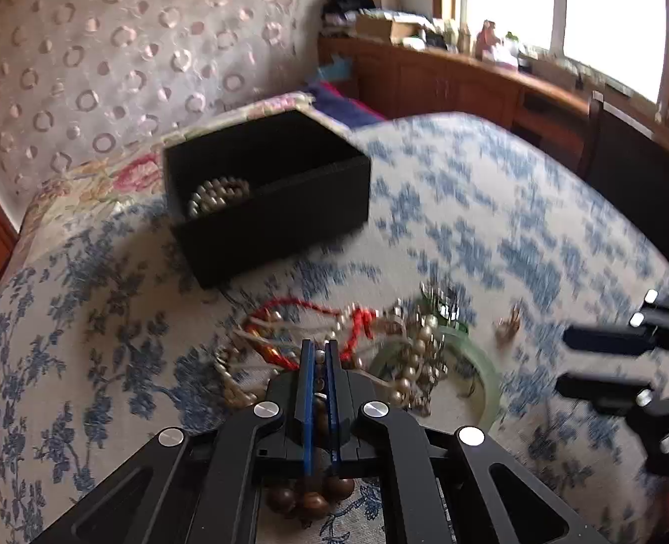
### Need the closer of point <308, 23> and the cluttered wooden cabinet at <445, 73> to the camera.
the cluttered wooden cabinet at <445, 73>

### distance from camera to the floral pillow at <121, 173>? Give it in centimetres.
89.9 cm

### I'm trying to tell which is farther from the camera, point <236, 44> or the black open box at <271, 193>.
point <236, 44>

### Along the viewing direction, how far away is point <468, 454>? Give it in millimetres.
57 mm

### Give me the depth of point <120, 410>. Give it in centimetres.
12.9 cm

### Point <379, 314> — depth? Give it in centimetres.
17.3 cm

